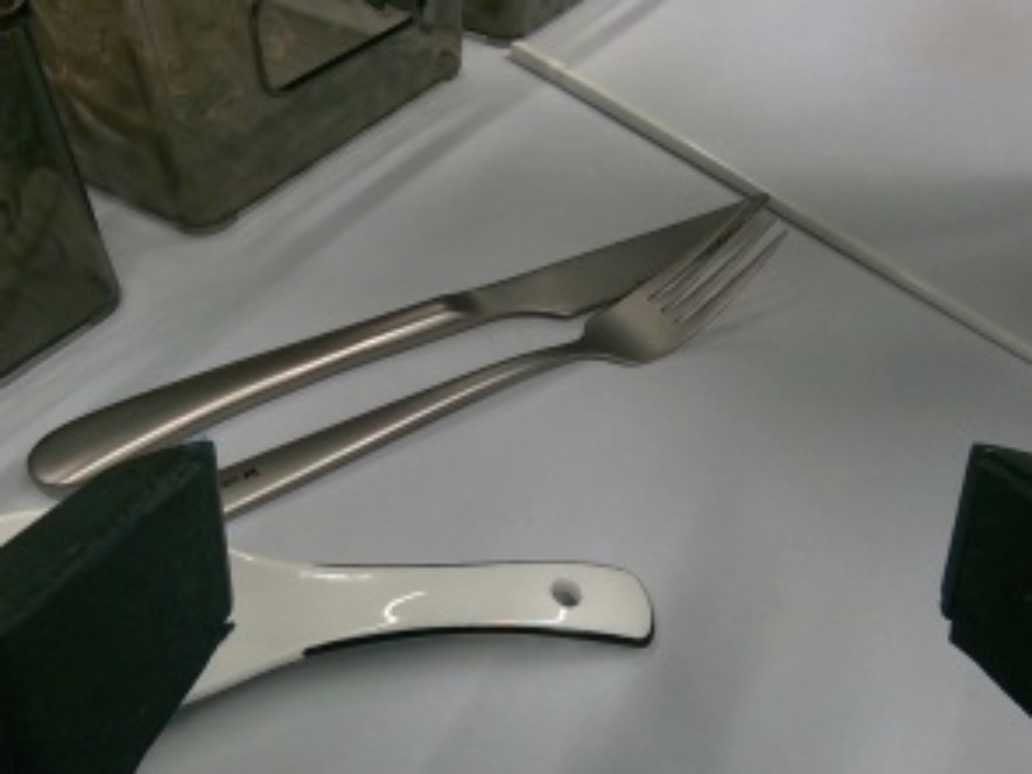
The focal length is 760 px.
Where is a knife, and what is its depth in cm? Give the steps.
Pixel: (561, 288)
Edge pixels: (28, 465), (695, 241)
Size in pixels = √((695 - 28)² + (465 - 241)²) = 704 px
Physical size ≈ 19.6 cm
Distance from the camera = focal length · physical size / size in pixels = 760 · 19.6 / 704 = 21.2 cm
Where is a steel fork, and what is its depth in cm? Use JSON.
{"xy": [659, 316], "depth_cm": 22.1}
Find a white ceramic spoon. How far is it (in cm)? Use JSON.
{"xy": [309, 607], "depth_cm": 15.2}
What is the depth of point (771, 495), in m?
0.183
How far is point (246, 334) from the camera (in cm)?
20.6
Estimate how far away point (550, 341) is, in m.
0.212
